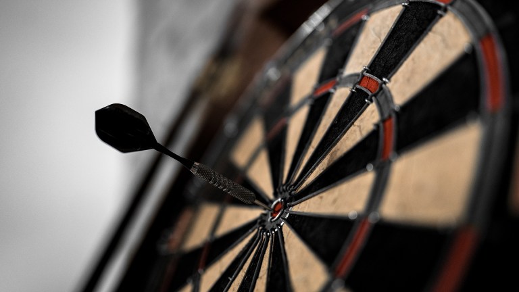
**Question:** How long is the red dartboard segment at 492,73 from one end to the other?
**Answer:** 4.4 centimeters

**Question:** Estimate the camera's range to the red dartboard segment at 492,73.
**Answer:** 33.2 centimeters

